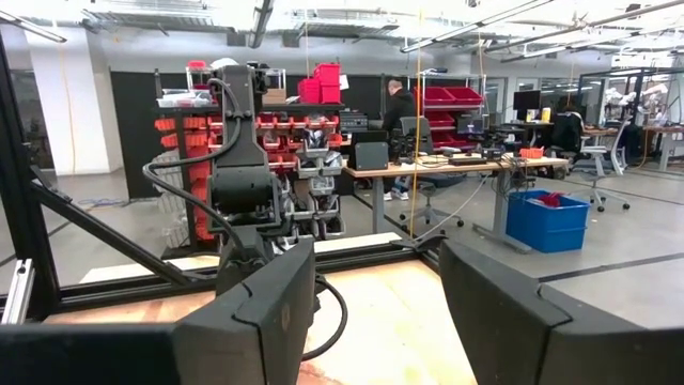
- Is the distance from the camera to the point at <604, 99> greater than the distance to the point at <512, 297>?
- yes
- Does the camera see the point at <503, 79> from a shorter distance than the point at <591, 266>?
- no
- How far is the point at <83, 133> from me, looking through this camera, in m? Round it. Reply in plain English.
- The estimated depth of the point at <83, 133> from the camera is 4.5 m.
